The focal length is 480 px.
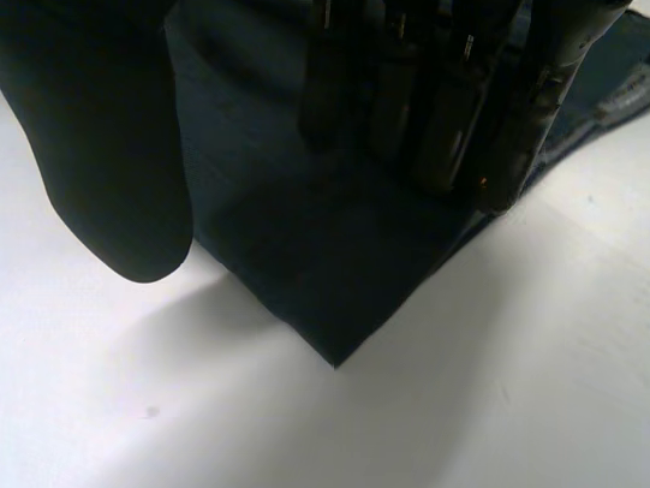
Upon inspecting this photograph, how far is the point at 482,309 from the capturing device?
16.0 cm

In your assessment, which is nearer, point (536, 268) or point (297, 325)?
point (297, 325)

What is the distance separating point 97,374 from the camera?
4.88 inches

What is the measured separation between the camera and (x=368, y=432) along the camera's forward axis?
0.124 meters

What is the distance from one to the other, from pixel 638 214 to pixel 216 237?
19.3 cm

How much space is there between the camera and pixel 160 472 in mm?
110

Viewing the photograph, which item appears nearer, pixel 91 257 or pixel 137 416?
pixel 137 416

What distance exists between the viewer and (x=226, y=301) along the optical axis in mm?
145

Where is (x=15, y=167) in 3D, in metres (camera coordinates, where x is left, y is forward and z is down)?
(0.113, 0.171, -0.028)

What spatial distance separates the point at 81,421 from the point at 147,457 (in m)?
0.019

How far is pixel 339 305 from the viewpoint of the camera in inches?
5.74

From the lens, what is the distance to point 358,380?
134 millimetres

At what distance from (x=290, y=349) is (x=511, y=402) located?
0.066 metres

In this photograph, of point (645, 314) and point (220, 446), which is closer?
point (220, 446)

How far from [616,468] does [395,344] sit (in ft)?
0.225

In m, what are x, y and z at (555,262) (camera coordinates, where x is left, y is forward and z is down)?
(-0.090, 0.183, 0.007)

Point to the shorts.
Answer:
(323, 257)

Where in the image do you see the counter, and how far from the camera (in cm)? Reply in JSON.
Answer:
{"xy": [526, 426], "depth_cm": 13.3}

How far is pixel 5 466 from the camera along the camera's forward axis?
10.7 centimetres
